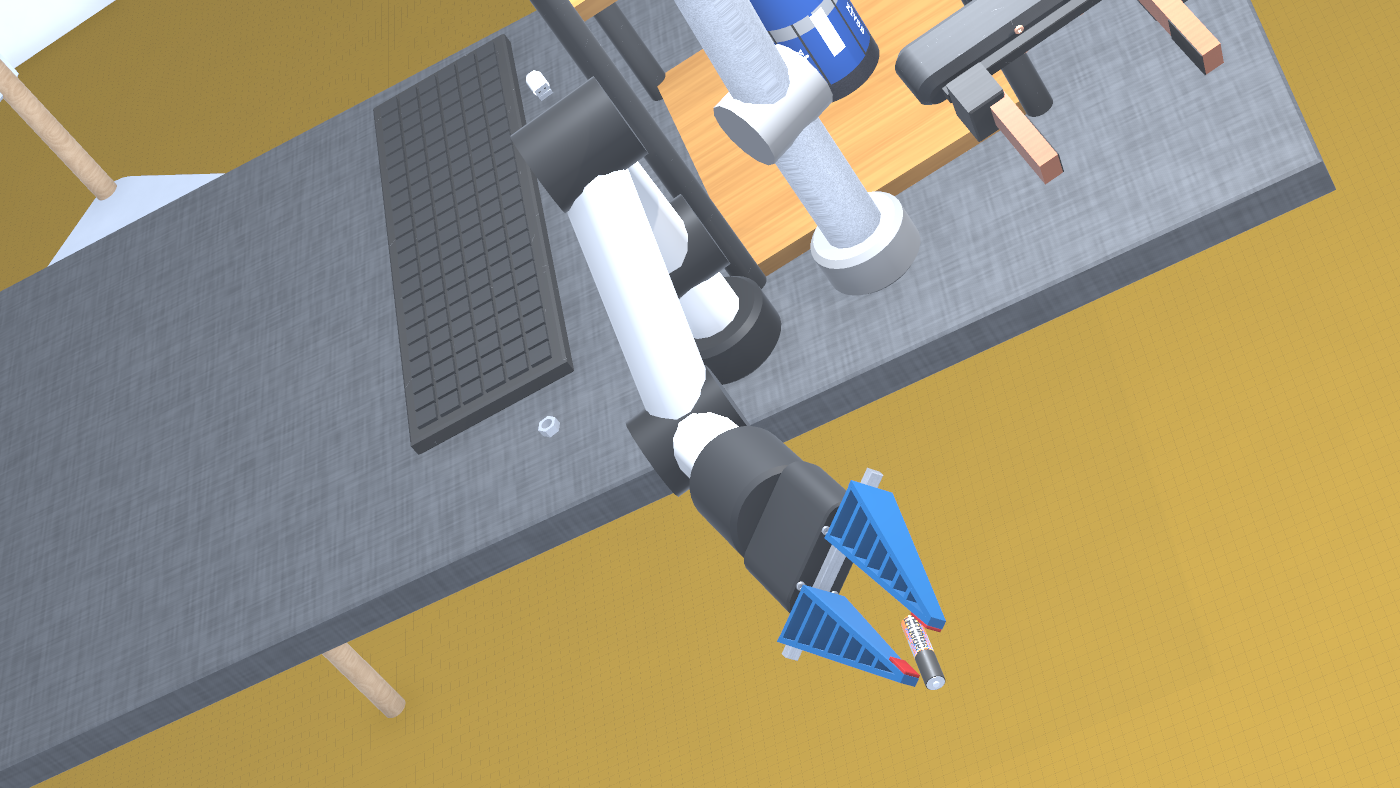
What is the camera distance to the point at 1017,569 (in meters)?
2.538

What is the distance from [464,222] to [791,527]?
0.625 m

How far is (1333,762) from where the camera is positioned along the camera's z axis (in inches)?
87.05

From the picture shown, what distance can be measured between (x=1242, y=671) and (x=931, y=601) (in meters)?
1.111

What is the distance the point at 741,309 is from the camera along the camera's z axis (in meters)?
1.670

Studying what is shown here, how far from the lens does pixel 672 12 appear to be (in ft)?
6.595

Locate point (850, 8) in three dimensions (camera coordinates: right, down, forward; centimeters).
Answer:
(10.6, -27.2, 178.4)

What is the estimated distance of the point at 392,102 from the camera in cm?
210.2

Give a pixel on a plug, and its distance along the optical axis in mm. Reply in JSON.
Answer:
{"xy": [538, 85], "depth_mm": 2022}

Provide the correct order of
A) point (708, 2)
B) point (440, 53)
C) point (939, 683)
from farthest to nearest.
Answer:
point (440, 53)
point (708, 2)
point (939, 683)

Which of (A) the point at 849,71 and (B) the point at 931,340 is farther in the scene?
(A) the point at 849,71

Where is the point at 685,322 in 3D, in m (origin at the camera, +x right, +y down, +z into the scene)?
(-0.009, -0.043, 1.518)

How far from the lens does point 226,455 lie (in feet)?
6.304

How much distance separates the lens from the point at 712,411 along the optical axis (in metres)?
1.515

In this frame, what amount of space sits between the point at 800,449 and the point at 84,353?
937 mm

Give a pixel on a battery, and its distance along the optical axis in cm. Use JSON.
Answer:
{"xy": [923, 653], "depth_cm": 127.3}

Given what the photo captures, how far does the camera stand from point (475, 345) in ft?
5.999

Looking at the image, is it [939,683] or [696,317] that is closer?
[939,683]

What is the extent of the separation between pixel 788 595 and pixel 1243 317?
134.8 centimetres
